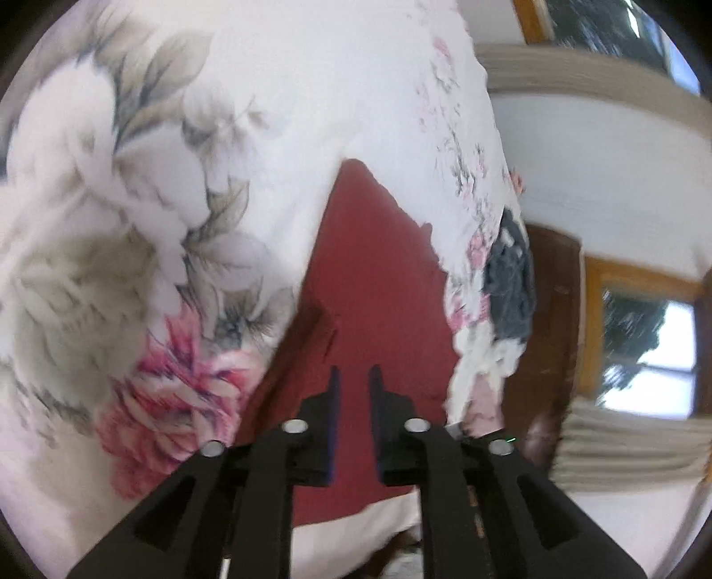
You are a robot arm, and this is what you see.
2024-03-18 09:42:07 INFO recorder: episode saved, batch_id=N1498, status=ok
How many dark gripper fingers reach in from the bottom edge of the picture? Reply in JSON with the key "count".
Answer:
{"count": 2}
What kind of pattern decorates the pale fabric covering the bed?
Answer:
It has a print of large flowers and leaves.
Which is at less depth: the dark red knitted garment near (374, 276) or the white floral bedsheet near (187, 187)? Tell me briefly.
Answer:
The nearer one is the white floral bedsheet.
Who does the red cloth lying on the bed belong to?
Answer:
Can't tell from the photo.
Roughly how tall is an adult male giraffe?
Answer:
An adult male giraffe usually stands about 5 to 5.5 metres tall.
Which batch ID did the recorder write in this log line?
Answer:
N1498
